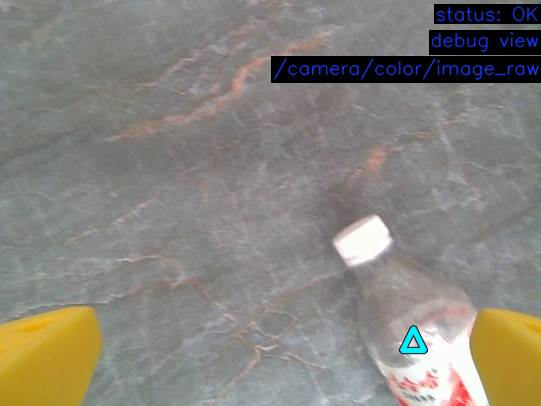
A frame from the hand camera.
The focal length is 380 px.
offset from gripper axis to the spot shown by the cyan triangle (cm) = right 6.8; down 8.7
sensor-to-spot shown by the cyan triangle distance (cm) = 19.7
